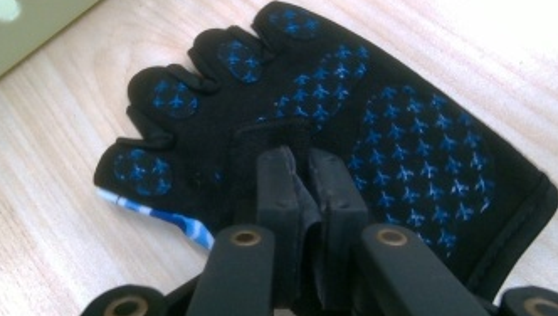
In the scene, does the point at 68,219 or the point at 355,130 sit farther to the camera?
the point at 68,219

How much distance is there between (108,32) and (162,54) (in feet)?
0.084

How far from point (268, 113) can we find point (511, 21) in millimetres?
101

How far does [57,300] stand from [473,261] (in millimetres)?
117

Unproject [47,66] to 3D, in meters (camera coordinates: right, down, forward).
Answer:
(-0.089, -0.036, 0.136)

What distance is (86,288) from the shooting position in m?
0.110

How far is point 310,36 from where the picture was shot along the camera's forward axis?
0.354 feet

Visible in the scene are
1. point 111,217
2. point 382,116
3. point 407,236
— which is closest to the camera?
point 407,236

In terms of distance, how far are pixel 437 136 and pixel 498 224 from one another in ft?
0.079

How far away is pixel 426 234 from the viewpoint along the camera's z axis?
8.7 cm

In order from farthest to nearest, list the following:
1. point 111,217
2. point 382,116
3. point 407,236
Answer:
point 111,217 → point 382,116 → point 407,236

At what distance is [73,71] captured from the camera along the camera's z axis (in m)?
0.135

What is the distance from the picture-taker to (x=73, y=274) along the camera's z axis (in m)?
0.111

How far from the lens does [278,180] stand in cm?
8.2

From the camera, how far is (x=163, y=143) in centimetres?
9.6

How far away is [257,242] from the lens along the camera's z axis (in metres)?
0.067

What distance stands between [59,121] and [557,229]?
166 millimetres

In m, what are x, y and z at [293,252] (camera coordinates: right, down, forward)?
(0.003, 0.019, 0.074)

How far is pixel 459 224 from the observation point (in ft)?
0.285

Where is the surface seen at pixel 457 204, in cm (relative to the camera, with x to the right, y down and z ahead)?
(4.2, 1.1, 8.8)

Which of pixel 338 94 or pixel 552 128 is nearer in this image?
pixel 338 94

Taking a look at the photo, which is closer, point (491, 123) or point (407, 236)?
point (407, 236)

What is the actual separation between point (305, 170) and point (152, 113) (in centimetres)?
4.6
